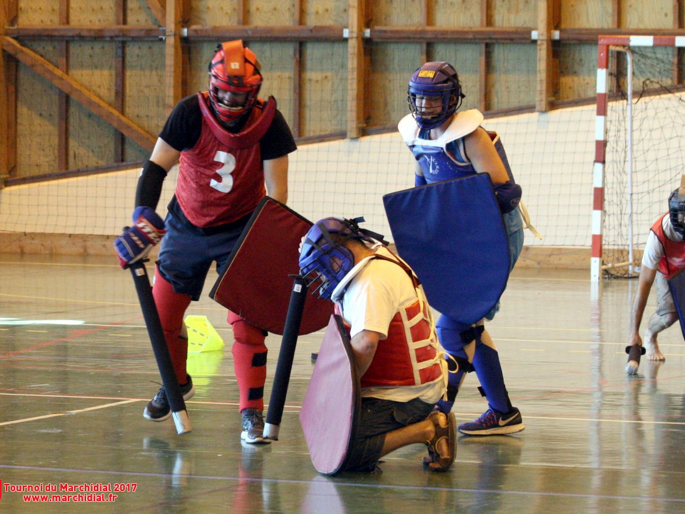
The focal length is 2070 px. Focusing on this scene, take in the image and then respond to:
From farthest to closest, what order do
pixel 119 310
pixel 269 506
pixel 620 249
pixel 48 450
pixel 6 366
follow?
pixel 620 249 → pixel 119 310 → pixel 6 366 → pixel 48 450 → pixel 269 506

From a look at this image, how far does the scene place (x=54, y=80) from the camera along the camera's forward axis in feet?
102

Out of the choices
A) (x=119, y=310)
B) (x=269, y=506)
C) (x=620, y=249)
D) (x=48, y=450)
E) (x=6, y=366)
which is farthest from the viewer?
(x=620, y=249)

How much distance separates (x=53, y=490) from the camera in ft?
22.9

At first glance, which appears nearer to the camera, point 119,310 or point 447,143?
point 447,143

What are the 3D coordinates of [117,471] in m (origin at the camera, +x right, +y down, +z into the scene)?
(-0.82, 0.78, 7.52)

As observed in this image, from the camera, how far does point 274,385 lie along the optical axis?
27.4 feet

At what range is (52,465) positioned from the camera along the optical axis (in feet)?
25.1

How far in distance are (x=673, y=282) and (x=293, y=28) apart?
1808 cm

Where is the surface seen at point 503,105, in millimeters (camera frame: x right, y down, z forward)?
(2229, -2097, 28700)

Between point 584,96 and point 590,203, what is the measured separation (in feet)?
4.91

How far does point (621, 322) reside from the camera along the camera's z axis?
1725 cm

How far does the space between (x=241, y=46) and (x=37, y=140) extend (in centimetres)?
2370

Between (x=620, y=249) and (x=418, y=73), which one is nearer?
(x=418, y=73)

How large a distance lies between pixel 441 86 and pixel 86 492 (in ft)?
8.90

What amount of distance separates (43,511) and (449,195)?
2845mm

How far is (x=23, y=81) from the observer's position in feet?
104

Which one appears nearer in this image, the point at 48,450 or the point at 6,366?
the point at 48,450

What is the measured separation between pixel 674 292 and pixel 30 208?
20.6 m

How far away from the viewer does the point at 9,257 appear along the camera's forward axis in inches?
1200

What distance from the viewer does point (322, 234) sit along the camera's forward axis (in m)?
7.59

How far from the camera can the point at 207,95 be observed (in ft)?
29.5

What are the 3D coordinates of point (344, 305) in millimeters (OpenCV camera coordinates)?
(8, 176, 7567)
